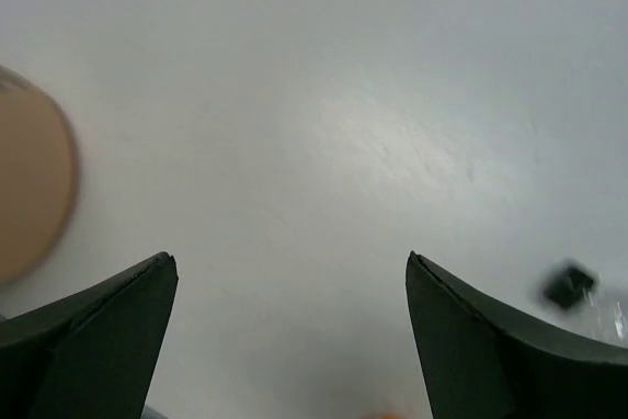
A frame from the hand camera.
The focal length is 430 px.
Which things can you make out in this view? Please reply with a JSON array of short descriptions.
["two dark gripper fingers", "pale grey surface", "round tan object", "small black object", "clear shiny object", "small orange object"]

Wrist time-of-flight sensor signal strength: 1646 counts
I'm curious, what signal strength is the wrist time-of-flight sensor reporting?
The wrist time-of-flight sensor is reporting a signal strength of 1646 counts.

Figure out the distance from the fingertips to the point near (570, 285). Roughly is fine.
Distance is 10 inches.

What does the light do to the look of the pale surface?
It leaves a soft, blurry bright patch of glare on the otherwise plain surface.

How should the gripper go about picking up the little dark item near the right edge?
Gently, with a light pinch

